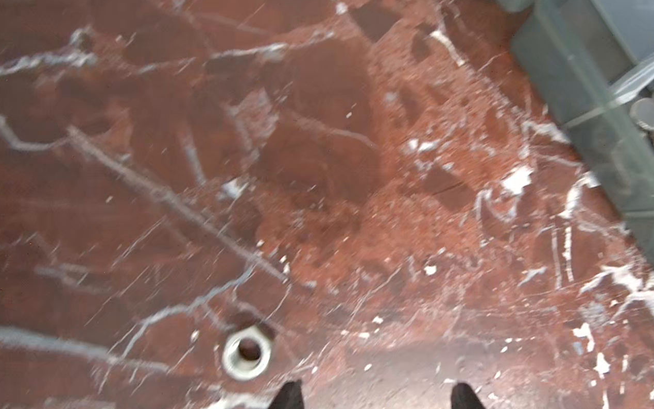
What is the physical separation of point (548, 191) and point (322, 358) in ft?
0.56

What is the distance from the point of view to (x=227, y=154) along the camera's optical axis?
21.2cm

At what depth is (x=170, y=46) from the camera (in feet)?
0.71

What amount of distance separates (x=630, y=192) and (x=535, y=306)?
8.5 centimetres

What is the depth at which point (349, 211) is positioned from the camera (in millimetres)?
207

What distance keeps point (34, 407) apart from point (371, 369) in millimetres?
176

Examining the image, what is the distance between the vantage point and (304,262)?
8.10 inches

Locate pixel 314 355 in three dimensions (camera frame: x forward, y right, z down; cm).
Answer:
(20.2, -0.6, 8.1)

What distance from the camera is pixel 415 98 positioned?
0.21 meters

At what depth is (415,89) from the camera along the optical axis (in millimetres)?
211

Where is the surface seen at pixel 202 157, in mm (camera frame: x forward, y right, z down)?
(212, -69, -25)

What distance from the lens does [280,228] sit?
20.8cm

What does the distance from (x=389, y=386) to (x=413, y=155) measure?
5.10 inches

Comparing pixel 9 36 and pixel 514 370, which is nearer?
pixel 514 370

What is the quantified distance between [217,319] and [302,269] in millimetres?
53

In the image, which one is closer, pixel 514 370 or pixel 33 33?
pixel 514 370

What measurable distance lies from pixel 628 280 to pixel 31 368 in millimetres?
352

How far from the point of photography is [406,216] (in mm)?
206

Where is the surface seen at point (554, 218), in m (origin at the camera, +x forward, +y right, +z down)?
(0.202, 0.147, 0.008)

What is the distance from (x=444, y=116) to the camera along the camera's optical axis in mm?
209
